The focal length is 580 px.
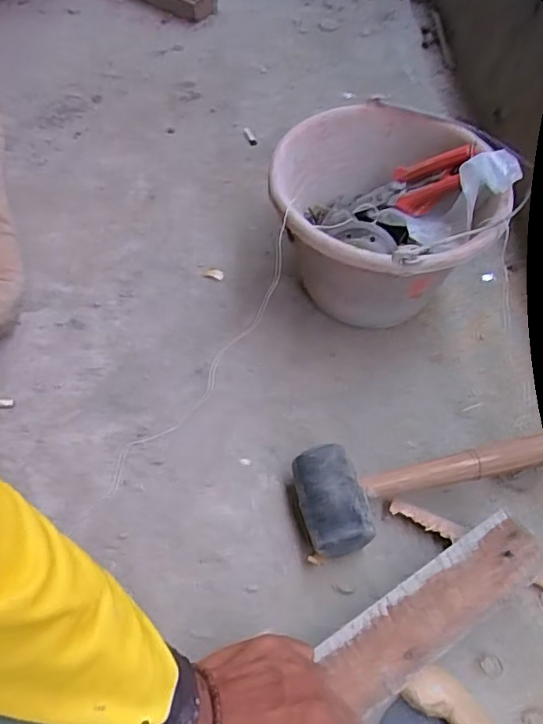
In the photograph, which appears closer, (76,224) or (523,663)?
(523,663)

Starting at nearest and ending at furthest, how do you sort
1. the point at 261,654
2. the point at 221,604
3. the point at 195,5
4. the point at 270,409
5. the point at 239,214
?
the point at 261,654 < the point at 221,604 < the point at 270,409 < the point at 239,214 < the point at 195,5

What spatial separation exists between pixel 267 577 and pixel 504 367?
360mm

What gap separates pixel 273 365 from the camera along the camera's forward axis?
2.134 ft

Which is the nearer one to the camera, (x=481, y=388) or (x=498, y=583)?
(x=498, y=583)

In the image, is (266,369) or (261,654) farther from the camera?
(266,369)

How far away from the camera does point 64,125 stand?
0.889m

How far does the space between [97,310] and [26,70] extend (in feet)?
1.800

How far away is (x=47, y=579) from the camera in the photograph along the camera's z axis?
243mm

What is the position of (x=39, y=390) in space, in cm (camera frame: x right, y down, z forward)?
(-24.9, 3.1, 62.3)

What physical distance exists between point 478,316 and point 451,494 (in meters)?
0.241

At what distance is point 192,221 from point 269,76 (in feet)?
1.259

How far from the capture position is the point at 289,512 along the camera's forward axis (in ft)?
1.818

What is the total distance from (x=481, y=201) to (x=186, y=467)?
0.419 meters

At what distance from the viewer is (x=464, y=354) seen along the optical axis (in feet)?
2.211

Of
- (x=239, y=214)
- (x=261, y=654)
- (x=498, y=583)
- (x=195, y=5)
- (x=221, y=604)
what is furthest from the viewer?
(x=195, y=5)

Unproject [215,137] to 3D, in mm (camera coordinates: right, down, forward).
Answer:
(-87, -348, 900)

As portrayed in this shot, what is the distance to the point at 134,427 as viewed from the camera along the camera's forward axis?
60.3cm

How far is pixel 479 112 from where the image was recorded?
3.302ft

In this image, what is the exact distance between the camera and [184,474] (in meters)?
0.572

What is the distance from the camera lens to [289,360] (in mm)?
655

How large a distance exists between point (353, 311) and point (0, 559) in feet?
1.580

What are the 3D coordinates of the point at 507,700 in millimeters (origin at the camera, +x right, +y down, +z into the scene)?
(191, 275, 470)
